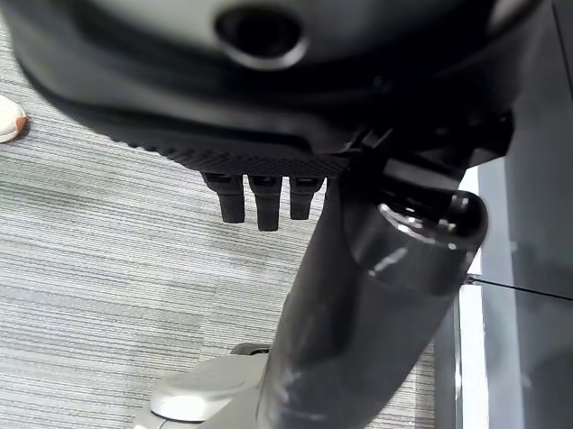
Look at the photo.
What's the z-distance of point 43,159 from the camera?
Looks like 0.576 m.
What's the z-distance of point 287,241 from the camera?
Looks like 0.583 m.
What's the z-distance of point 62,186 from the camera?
Looks like 0.565 m.
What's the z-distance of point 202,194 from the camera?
Looks like 0.592 m.
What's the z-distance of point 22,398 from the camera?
Looks like 0.455 m.
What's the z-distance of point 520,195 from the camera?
Looks like 0.491 m.
